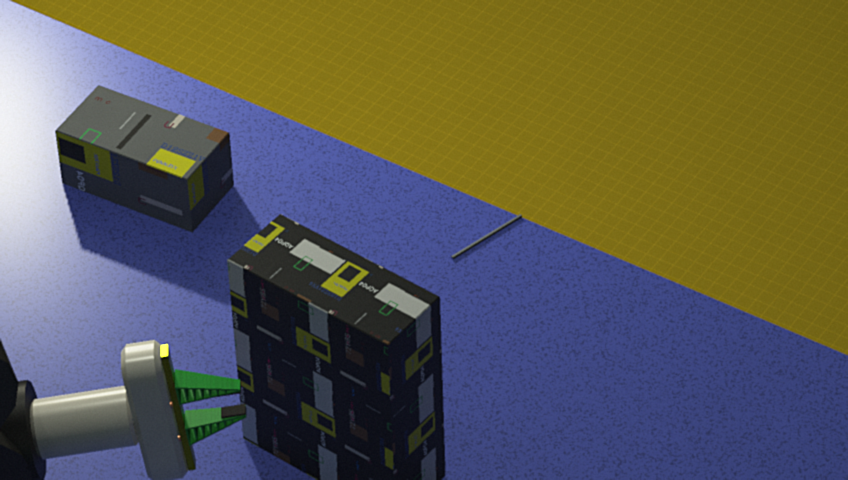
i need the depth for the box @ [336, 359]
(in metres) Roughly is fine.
2.6
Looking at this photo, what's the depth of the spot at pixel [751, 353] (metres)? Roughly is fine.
2.9
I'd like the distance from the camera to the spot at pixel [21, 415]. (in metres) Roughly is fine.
2.6
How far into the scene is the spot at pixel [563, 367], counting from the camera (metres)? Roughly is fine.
2.8
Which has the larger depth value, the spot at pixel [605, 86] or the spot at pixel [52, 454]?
spot at pixel [605, 86]
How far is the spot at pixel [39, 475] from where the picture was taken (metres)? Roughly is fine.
2.6
